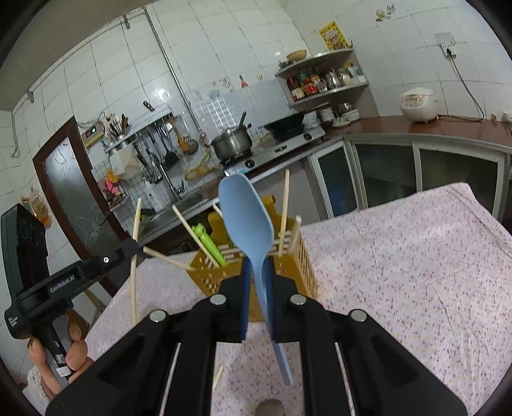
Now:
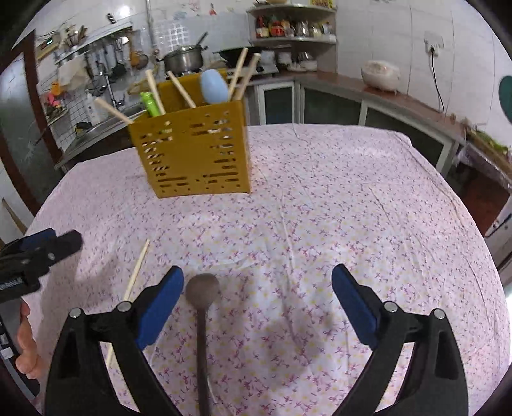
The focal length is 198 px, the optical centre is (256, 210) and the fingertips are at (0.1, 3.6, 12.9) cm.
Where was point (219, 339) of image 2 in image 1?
out of view
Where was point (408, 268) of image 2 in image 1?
[459, 373]
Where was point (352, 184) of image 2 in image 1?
[417, 289]
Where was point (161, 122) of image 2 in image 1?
[218, 272]
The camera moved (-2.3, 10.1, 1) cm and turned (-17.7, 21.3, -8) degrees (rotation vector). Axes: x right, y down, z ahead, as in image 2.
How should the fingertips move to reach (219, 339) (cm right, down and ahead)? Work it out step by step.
Match in image 1: out of view, so can't triangulate
Depth: about 14.6 cm
Right of the camera: about -3.3 cm
Down from the camera: about 11.4 cm
From the fingertips = (right, down, depth) - fingertips = (-3.3, 11.4, 14.6) - (0.1, 3.6, 12.9) = (-3.4, 7.8, 1.7) cm
Between the fingers? no
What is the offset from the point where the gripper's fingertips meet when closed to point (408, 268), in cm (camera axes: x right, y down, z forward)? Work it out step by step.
Match in image 1: (459, 373)
Lens distortion: too large to triangulate
Depth: about 16.8 cm
Right of the camera: about 17.3 cm
Down from the camera: about 6.6 cm
From the fingertips = (right, down, depth) - fingertips = (17.3, 6.6, 16.8) - (0.1, 3.6, 12.9) = (17.2, 3.0, 3.9) cm
Between the fingers? no
